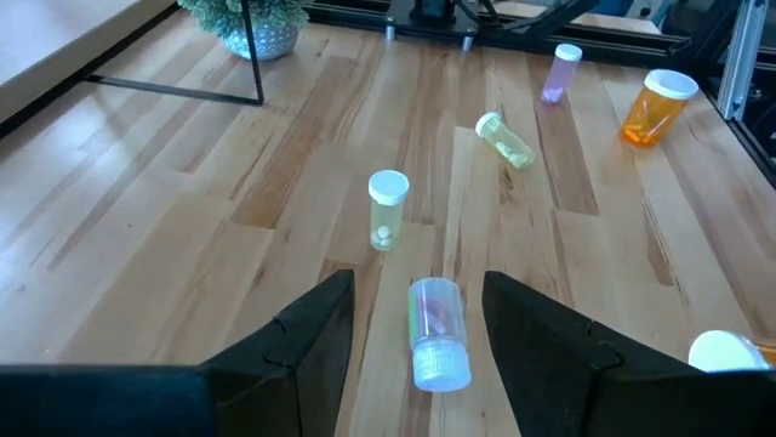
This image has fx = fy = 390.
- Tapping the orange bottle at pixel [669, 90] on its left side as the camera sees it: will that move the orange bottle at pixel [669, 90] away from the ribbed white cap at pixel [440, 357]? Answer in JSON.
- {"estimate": "yes"}
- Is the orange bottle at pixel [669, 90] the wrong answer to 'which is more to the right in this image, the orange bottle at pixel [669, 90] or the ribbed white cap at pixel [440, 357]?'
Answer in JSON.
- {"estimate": "no"}
